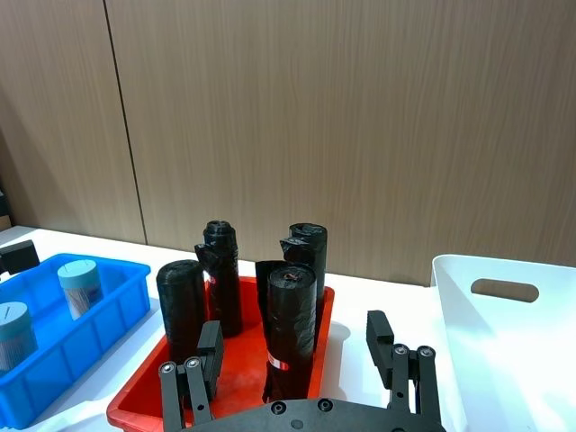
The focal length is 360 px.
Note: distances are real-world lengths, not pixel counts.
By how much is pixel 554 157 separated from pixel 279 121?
0.40 m

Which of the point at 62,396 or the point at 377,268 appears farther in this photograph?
the point at 377,268

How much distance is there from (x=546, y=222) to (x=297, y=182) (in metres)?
0.38

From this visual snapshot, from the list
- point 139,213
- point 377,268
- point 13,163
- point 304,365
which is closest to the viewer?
point 304,365

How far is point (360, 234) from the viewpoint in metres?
0.61

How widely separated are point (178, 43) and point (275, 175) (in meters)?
0.27

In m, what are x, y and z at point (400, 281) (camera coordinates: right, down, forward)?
(0.200, 0.113, 0.617)

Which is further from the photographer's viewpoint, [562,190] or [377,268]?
[377,268]

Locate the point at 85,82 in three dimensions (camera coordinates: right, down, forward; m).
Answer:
(-0.383, -0.255, 0.669)

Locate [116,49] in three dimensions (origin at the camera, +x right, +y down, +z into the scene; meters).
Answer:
(-0.302, -0.297, 0.625)

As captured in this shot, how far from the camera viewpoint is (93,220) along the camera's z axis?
793 mm

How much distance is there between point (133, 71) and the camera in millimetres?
632

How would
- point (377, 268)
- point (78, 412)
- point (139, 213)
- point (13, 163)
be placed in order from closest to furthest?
1. point (78, 412)
2. point (377, 268)
3. point (139, 213)
4. point (13, 163)

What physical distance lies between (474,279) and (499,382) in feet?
0.40

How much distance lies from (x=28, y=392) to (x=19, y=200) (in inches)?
25.68

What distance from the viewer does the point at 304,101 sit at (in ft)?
1.83

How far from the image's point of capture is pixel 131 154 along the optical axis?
0.70 meters

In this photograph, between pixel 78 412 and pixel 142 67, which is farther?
pixel 142 67

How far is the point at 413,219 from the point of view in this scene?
1.869 ft

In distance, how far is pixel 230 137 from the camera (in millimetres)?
619

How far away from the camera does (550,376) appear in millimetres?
415

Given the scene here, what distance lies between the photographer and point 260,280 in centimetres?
34.4

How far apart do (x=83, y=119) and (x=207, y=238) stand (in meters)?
0.46
